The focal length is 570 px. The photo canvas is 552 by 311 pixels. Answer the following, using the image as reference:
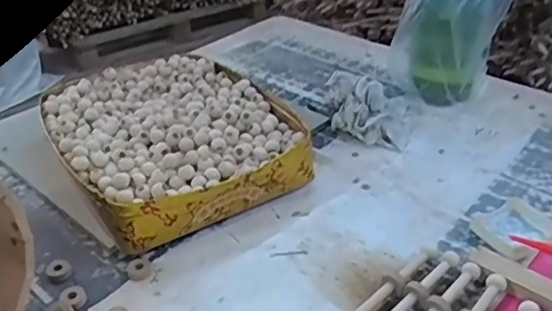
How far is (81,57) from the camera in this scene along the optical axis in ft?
8.133

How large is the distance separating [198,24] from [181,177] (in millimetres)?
2261

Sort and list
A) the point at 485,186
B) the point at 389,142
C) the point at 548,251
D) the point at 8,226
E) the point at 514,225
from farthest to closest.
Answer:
1. the point at 389,142
2. the point at 485,186
3. the point at 514,225
4. the point at 548,251
5. the point at 8,226

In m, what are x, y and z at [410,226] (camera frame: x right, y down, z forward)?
(0.158, 0.082, 0.667)

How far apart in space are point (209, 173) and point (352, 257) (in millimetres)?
187

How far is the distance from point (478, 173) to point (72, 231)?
526mm

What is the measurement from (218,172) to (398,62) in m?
0.445

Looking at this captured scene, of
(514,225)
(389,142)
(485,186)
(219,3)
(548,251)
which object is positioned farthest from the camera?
(219,3)

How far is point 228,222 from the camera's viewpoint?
689 millimetres

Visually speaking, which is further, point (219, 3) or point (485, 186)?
point (219, 3)

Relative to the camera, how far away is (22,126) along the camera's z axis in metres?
0.825

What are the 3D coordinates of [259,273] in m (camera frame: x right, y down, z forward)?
(-0.018, 0.127, 0.614)

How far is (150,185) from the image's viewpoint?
648 mm

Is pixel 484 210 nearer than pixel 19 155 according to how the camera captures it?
Yes

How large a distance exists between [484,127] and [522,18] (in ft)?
1.978

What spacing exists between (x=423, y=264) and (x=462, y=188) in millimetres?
161

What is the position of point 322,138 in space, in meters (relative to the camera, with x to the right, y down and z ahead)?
(0.069, -0.026, 0.858)

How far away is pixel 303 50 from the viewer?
1125 millimetres

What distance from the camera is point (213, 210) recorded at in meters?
0.655

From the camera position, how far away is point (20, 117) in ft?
2.742

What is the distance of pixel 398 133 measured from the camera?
0.817 m

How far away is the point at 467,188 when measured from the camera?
0.732 metres

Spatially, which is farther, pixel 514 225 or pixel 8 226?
pixel 514 225
